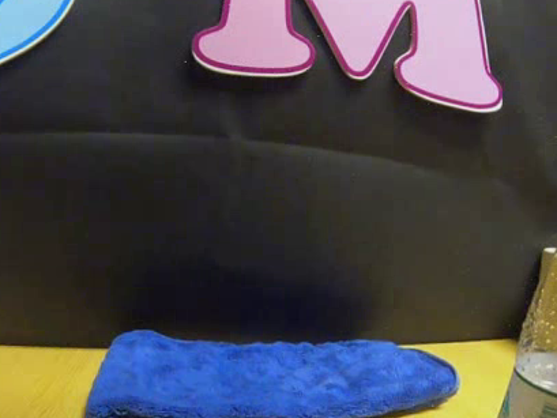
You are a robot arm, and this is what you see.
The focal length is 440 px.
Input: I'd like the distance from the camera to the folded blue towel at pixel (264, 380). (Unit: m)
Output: The folded blue towel at pixel (264, 380) sits about 0.365 meters away.
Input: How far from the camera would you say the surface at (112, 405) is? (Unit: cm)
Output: Close to 28.9 centimeters.
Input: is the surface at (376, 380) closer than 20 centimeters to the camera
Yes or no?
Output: no
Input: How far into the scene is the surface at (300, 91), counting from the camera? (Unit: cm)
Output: Looks like 41.7 centimeters.
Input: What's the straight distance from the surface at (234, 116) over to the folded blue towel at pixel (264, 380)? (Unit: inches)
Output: I get 11.1 inches.
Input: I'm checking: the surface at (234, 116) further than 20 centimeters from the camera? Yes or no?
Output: yes
